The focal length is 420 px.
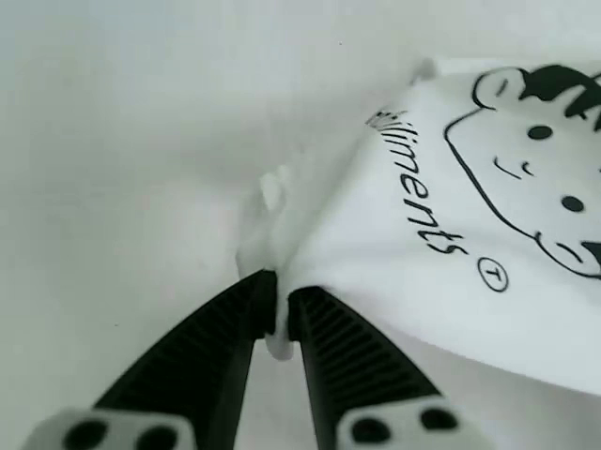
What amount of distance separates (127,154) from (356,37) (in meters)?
0.19

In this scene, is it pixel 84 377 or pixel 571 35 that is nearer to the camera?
pixel 571 35

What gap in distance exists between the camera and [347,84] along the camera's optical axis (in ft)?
0.94

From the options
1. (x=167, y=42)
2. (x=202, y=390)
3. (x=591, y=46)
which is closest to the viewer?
(x=202, y=390)

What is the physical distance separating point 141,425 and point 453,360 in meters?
0.25

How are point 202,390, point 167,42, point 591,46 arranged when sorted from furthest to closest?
1. point 167,42
2. point 591,46
3. point 202,390

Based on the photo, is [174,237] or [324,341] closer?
[324,341]

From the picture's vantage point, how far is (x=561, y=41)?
0.26 meters

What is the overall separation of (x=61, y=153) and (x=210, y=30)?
5.96 inches

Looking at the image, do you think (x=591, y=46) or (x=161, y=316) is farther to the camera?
(x=161, y=316)

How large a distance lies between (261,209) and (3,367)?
10.30 inches

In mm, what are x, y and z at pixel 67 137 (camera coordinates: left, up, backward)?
(182, 67, -332)

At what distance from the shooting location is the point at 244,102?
302 mm

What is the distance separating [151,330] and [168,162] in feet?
0.42

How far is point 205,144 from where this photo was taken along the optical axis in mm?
309

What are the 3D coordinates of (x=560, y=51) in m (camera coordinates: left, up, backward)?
(-0.159, 0.106, -0.259)

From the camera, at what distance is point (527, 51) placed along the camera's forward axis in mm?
263

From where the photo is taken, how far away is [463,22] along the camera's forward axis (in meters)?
0.27

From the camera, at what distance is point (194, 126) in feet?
1.02

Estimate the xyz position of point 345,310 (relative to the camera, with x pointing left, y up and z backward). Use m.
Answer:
(-0.012, -0.024, -0.115)

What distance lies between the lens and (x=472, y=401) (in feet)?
0.91

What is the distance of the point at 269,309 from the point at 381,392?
52 mm

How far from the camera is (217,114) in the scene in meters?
0.31
